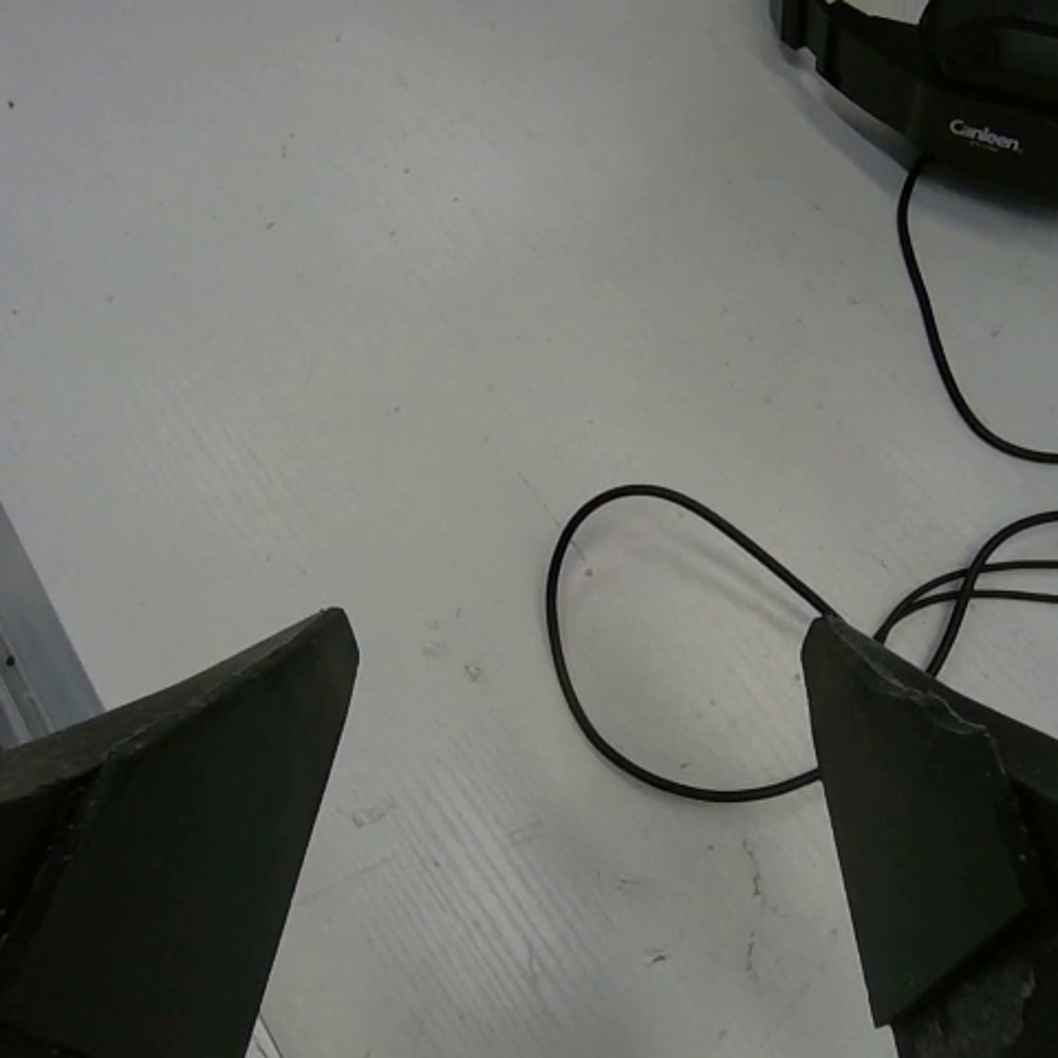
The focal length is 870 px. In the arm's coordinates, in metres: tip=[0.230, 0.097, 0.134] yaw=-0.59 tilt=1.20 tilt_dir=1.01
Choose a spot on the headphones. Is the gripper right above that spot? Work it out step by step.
Headphones: pixel (1054, 89)
Where the gripper would land: (618, 717)
Offset right in the picture ≈ 0.131 m
Offset up in the picture ≈ 0.175 m
Picture right, in the arm's axes = (cos(yaw), sin(yaw)) = (cos(-0.59), sin(-0.59)) = (0.831, -0.556)
Picture up, in the arm's axes = (-sin(yaw), cos(yaw)) = (0.556, 0.831)
Move = offset right × picture right + offset up × picture up = 0.131 × (0.831, -0.556) + 0.175 × (0.556, 0.831) = (0.206, 0.073) m
Target = tip + move = (0.230, 0.097) + (0.206, 0.073) = (0.436, 0.170) m
Distance to move = √(0.206² + 0.073²) = 0.219 m
Lined up (within 0.02 m)? 0.219 ≥ 0.02, so no
